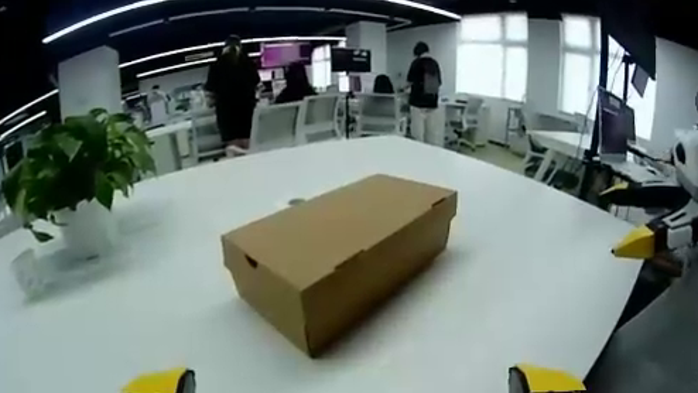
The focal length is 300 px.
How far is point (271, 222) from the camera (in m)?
0.35
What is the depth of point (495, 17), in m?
3.89
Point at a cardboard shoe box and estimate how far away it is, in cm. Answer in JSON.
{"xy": [312, 265], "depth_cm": 27.0}
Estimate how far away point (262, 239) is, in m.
0.32
